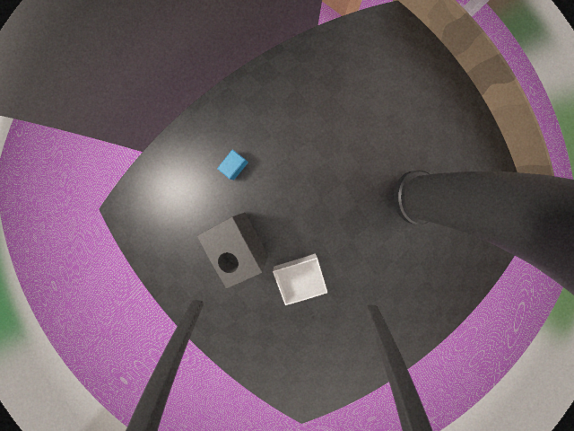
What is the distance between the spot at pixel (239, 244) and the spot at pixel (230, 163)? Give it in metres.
0.118
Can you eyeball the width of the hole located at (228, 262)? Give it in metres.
0.027
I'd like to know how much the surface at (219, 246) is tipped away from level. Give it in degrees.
0
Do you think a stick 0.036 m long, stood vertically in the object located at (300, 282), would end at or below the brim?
No.
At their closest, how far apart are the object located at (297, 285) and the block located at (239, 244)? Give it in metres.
0.019
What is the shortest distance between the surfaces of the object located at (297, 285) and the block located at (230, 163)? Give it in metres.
0.147
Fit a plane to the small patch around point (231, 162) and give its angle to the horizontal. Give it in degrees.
0
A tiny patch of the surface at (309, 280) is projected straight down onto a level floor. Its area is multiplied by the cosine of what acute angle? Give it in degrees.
0
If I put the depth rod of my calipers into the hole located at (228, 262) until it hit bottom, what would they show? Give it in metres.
0.039
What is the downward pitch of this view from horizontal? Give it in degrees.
85
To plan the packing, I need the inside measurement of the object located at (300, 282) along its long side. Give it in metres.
0.065
